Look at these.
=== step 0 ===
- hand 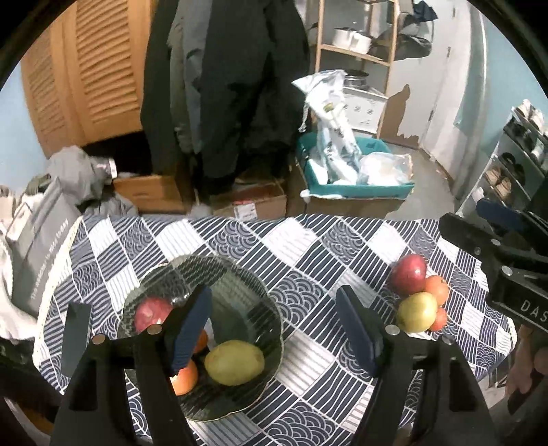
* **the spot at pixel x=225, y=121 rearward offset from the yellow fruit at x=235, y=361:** 25.4 cm
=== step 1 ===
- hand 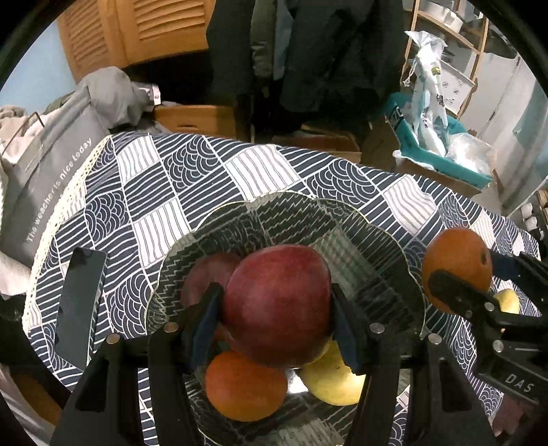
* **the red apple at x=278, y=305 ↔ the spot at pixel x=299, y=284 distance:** 1.4 cm
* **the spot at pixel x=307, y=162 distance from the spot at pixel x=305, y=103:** 24.0 cm
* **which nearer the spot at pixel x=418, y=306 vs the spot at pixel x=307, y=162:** The spot at pixel x=418, y=306
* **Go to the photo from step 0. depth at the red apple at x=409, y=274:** 29.1 cm
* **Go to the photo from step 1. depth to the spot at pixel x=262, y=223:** 23.5 cm
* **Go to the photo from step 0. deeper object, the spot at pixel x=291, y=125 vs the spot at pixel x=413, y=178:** The spot at pixel x=413, y=178
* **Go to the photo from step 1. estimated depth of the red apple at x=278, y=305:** 8.9 cm
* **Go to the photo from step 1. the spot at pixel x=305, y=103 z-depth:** 40.1 cm
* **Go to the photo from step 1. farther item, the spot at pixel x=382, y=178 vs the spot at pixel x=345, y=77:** The spot at pixel x=345, y=77
